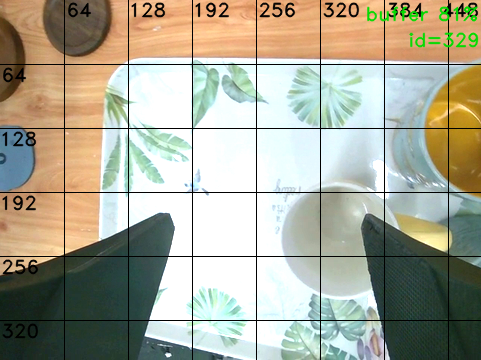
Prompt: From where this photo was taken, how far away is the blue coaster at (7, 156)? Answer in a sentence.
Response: It's roughly 411 millimetres from the lens.

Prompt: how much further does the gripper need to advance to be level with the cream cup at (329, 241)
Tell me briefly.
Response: 45 millimetres.

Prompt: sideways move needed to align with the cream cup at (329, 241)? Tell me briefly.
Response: Looks like 47 millimetres to the right.

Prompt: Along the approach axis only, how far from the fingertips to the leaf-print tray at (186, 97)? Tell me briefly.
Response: Roughly 210 millimetres.

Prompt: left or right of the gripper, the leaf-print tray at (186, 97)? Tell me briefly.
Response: Left, as far as I can tell.

